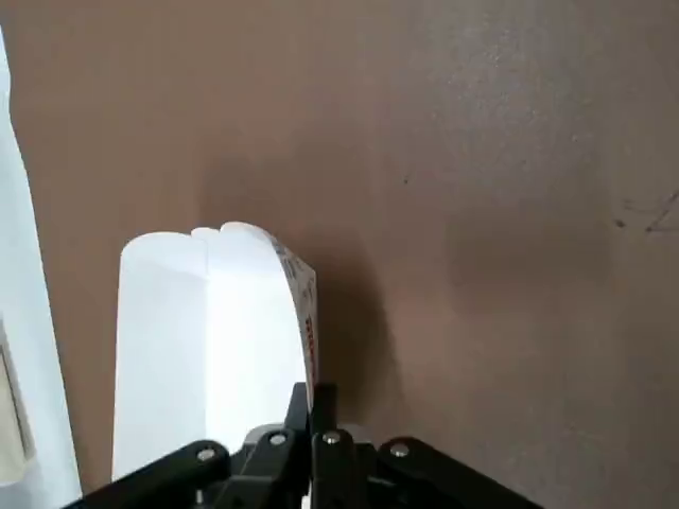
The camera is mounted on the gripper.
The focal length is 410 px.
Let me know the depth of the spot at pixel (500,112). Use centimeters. Roughly 16.0 centimeters.
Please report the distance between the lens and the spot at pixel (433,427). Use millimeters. Roughly 188 millimeters.
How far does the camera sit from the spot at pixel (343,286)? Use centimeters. Roughly 20.1 centimeters.
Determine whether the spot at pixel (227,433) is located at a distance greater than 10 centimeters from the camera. Yep.
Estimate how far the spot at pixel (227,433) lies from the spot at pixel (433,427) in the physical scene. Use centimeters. Roughly 10.2 centimeters.
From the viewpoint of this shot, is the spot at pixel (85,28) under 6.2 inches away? Nope.
